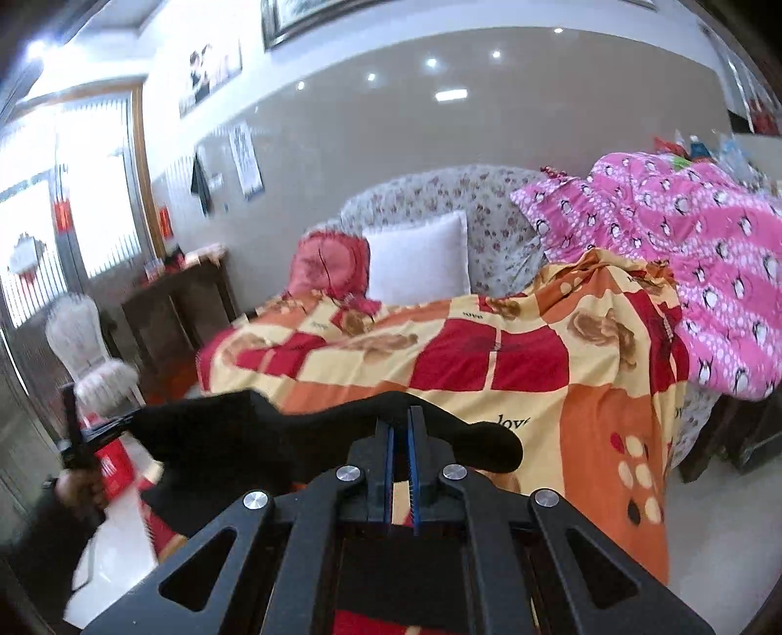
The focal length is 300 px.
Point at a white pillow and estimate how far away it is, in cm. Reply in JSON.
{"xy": [416, 261], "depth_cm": 99.0}
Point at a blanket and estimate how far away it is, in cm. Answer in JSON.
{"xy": [576, 362], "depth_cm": 41.7}
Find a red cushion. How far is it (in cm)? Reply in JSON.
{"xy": [330, 261], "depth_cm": 112.3}
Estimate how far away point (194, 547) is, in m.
0.043
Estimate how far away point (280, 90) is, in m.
1.207
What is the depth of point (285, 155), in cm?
141.0
